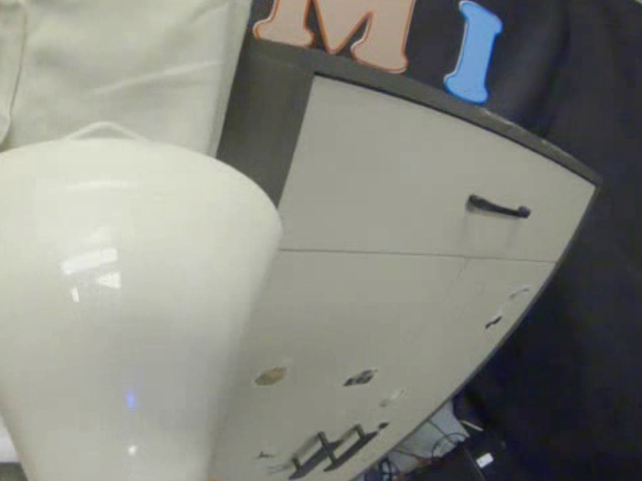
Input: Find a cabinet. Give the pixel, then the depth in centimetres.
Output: (417, 265), 42.1 cm
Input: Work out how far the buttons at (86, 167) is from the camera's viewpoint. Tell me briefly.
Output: No buttons in view, so I can't say.
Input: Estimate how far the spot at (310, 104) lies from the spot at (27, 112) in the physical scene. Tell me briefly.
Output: 16.4 cm
